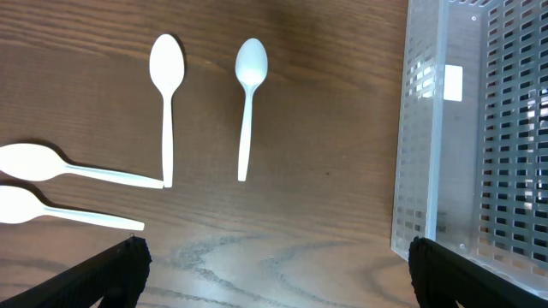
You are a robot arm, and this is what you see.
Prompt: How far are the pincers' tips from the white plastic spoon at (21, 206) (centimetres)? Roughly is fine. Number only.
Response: 33

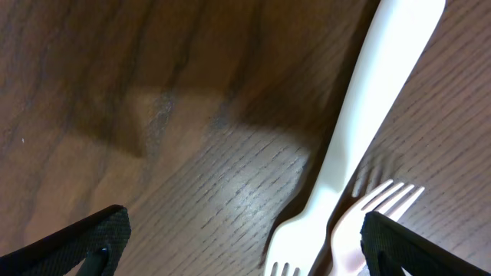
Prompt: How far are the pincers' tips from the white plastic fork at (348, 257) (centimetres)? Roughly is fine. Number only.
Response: 7

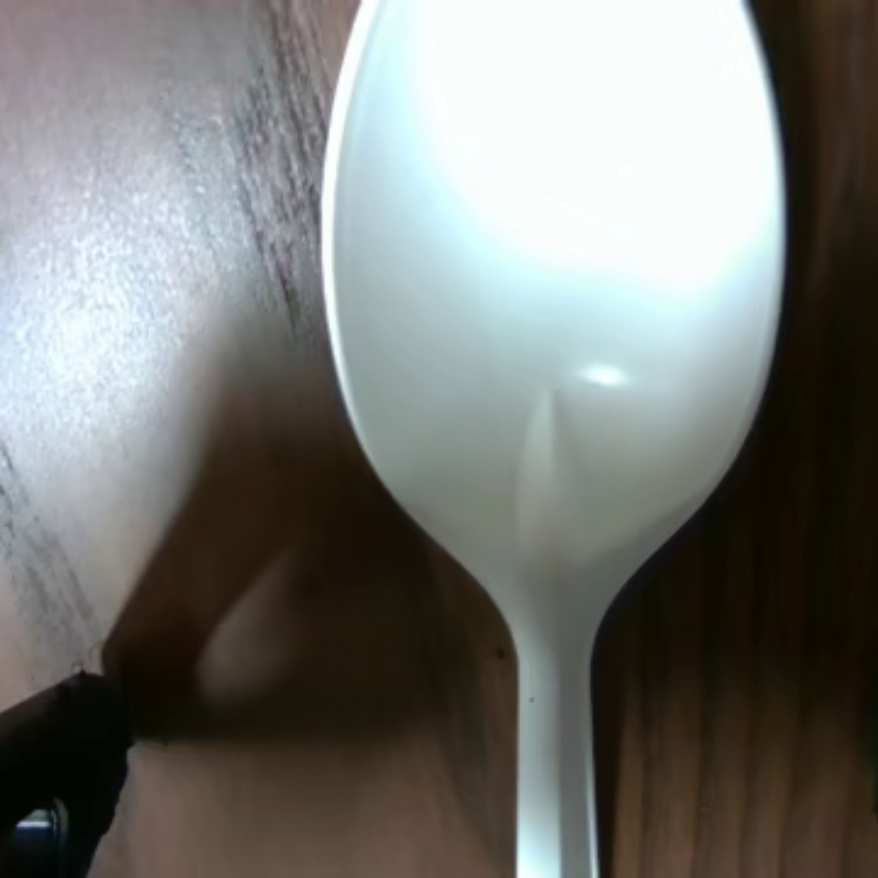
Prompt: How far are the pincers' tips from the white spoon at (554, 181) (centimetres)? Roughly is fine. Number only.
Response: 6

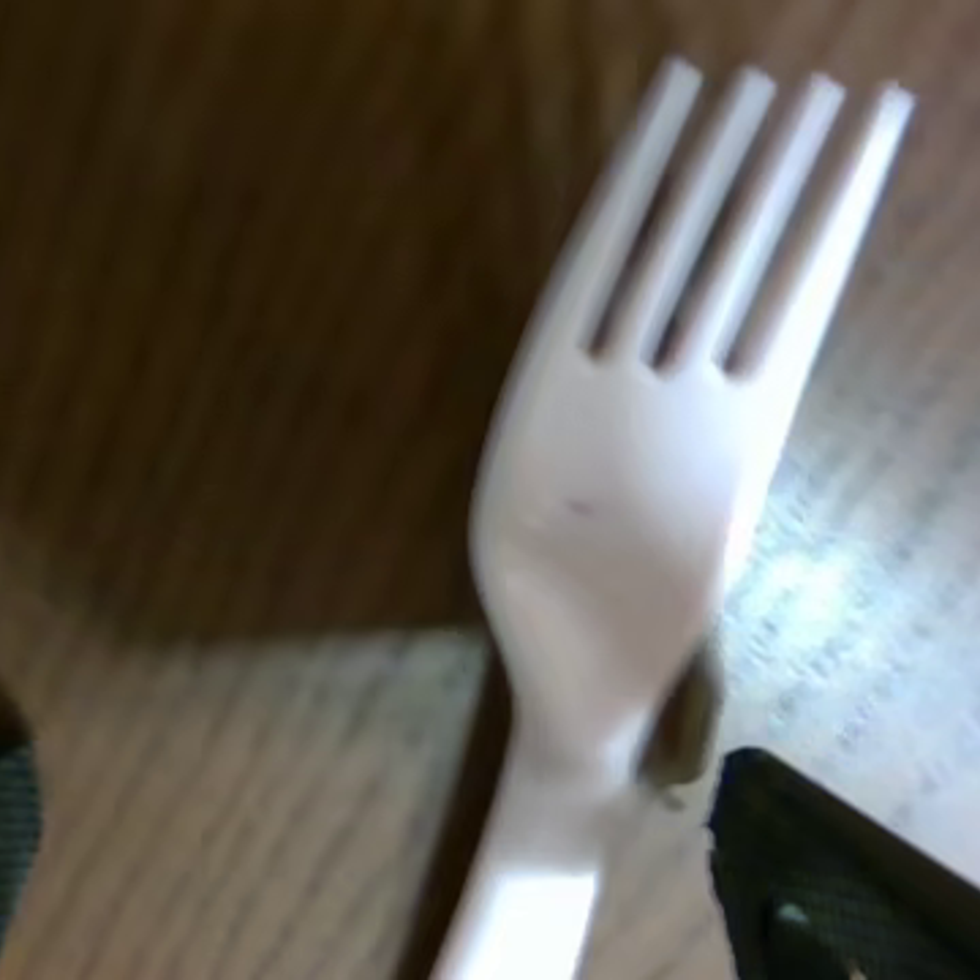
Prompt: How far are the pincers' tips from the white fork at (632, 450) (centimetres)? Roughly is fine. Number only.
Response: 5

